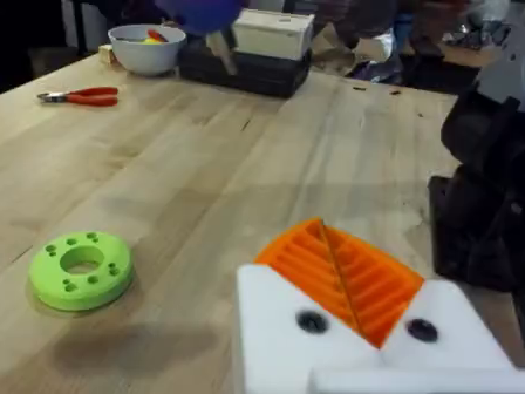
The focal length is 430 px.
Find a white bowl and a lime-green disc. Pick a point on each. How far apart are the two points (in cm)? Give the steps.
White bowl: pixel (148, 59), depth ≈ 81.0 cm
Lime-green disc: pixel (81, 265), depth ≈ 39.8 cm
Gap across the image ≈ 34.3 cm
Depth gap = 81.0 - 39.8 = 41.2 cm
Straight-line distance = √(gap across the image² + depth gap²) = √(34.3² + 41.2²) = 53.6 cm
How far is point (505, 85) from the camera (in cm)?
37.7
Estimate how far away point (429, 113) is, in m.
0.78
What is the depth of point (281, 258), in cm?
14.4
